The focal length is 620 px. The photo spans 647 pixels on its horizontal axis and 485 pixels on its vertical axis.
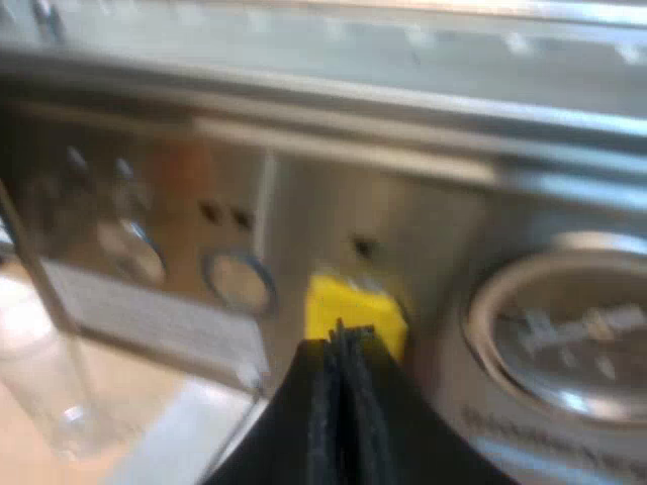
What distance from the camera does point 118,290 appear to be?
15.9cm

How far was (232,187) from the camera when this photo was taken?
0.402ft

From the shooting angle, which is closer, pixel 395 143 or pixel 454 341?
pixel 395 143

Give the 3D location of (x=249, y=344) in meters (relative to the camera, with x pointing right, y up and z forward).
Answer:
(-0.020, -0.022, 0.152)

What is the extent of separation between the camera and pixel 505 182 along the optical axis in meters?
0.099

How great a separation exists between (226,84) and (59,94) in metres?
0.039

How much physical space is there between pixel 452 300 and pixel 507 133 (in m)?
0.035

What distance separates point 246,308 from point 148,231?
2.8 cm

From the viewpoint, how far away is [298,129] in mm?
109

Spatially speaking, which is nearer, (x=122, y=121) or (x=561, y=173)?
(x=561, y=173)

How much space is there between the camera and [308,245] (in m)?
0.124

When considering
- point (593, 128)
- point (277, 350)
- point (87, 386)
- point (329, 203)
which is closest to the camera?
point (593, 128)

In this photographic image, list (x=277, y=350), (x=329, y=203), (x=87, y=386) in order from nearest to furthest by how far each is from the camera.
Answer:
1. (x=329, y=203)
2. (x=277, y=350)
3. (x=87, y=386)

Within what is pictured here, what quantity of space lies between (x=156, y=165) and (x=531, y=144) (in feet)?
0.242

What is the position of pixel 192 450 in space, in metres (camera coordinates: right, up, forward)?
(-0.083, -0.116, 0.367)

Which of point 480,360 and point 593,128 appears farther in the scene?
point 480,360

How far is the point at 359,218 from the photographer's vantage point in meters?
0.115

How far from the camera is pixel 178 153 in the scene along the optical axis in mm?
123

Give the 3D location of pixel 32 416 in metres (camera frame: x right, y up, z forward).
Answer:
(-0.217, -0.118, 0.450)

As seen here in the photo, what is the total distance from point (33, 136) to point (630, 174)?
0.119m

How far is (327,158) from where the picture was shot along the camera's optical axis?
0.360 feet

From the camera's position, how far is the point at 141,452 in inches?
16.58

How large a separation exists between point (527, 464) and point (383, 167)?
79 millimetres
